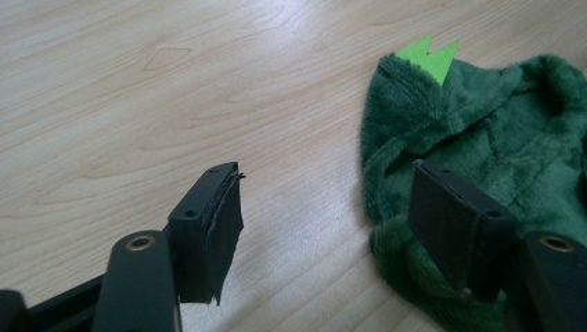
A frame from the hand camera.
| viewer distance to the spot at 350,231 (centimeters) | 14.2 |
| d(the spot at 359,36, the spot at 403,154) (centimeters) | 9.7 |
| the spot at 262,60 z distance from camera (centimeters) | 19.0 |
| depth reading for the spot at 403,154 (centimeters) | 15.0 |
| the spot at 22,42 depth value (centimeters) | 19.3 |
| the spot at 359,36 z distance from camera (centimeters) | 20.2 |
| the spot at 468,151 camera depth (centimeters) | 14.9 |
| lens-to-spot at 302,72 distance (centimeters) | 18.6 |
